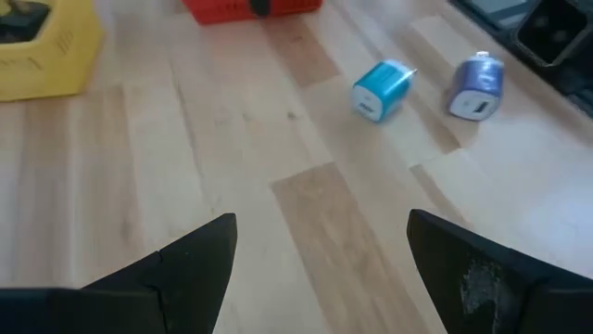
### Which horizontal direction in the frame leads the purple-and-white adapter at (477, 85) to the light-blue adapter at (380, 89)?
left

### Up or down: which image direction moves the gripper away from the light-blue adapter at (380, 89)?
down

